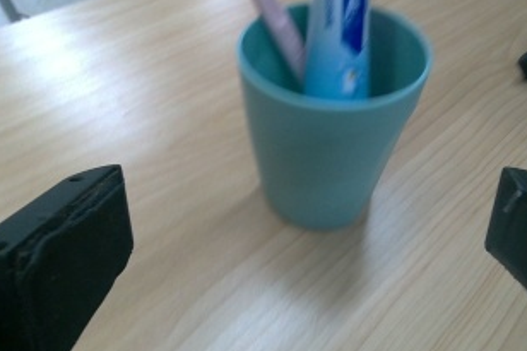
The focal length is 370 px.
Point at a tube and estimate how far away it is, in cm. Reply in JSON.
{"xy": [339, 31], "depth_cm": 15.8}
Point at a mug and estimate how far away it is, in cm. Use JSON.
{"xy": [332, 122], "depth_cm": 14.7}
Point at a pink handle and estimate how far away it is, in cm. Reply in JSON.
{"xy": [279, 26], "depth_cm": 18.1}
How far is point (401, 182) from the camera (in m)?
0.25
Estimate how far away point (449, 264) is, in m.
0.21
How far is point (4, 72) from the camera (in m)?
0.32
